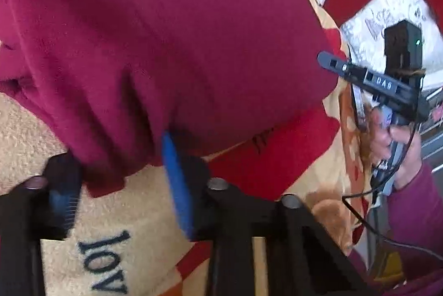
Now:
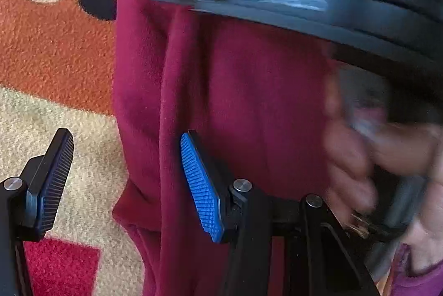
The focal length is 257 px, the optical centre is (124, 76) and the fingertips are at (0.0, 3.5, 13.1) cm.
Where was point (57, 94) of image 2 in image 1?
out of view
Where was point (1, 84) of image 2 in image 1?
out of view
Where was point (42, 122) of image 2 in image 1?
out of view
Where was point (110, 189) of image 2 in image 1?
out of view
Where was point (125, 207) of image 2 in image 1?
out of view
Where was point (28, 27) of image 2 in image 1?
out of view
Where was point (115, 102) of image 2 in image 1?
out of view
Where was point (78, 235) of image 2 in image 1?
out of view
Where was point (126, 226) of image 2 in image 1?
[7, 91]
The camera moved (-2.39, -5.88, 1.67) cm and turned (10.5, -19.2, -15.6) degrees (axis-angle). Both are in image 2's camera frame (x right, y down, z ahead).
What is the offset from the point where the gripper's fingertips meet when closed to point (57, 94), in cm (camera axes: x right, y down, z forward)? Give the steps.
In image 1: out of view, so can't triangulate
Depth by eye ≈ 14.9 cm
Right of the camera = (x − centre x) × depth / focal length = (57 − 124) × 14.9 / 257 = -3.9 cm
Down from the camera = (y − centre y) × depth / focal length = (94 − 76) × 14.9 / 257 = 1.0 cm
From the fingertips = (right, down, depth) − fingertips = (-3.9, 1.0, 14.9) − (0.0, 3.5, 13.1) = (-3.9, -2.5, 1.8) cm
Would the fingertips close on that exact spot? no
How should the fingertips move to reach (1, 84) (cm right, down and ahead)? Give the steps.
In image 1: out of view, so can't triangulate
Depth by eye ≈ 14.0 cm
Right of the camera ≈ -7.3 cm
Down from the camera ≈ 0.5 cm
From the fingertips = (right, down, depth) − fingertips = (-7.3, 0.5, 14.0) − (0.0, 3.5, 13.1) = (-7.3, -3.0, 0.9) cm
Would the fingertips close on that exact spot? no
